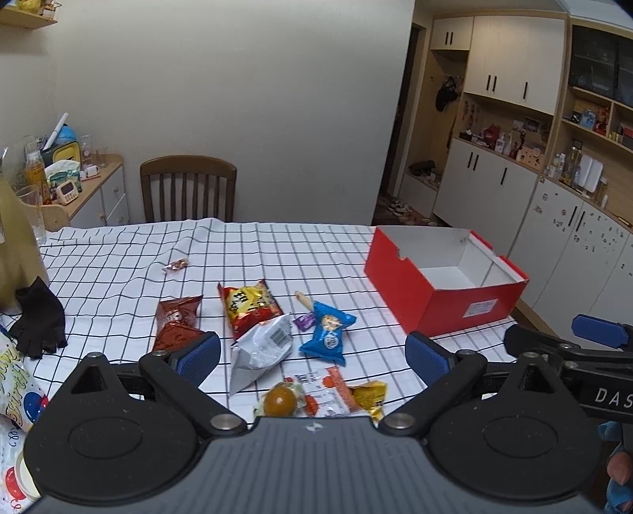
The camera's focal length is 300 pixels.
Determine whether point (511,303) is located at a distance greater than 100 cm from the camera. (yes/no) No
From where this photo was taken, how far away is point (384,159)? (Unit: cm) Around 142.5 cm
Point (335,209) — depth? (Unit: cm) Around 150.6 cm
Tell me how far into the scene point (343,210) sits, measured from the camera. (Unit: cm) Around 152.6 cm
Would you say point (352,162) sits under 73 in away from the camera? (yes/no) Yes
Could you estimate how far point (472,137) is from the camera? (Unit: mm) Around 2201 mm
